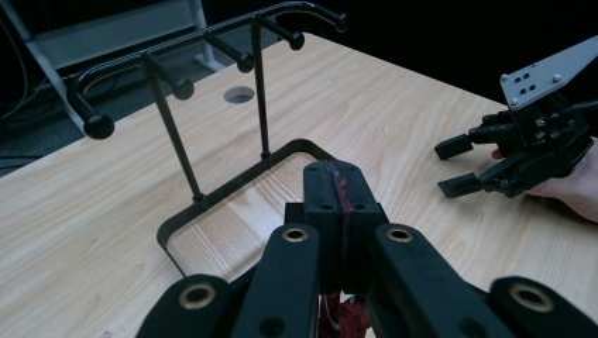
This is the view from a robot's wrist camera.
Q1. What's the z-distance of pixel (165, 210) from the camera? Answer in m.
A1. 0.341 m

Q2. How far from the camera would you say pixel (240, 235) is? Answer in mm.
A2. 307 mm

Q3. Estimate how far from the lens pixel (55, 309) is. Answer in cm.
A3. 27.0 cm

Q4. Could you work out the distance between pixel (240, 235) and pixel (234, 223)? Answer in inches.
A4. 0.7 in

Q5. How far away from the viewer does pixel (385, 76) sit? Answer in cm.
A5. 52.6 cm

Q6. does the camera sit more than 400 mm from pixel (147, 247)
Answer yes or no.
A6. no

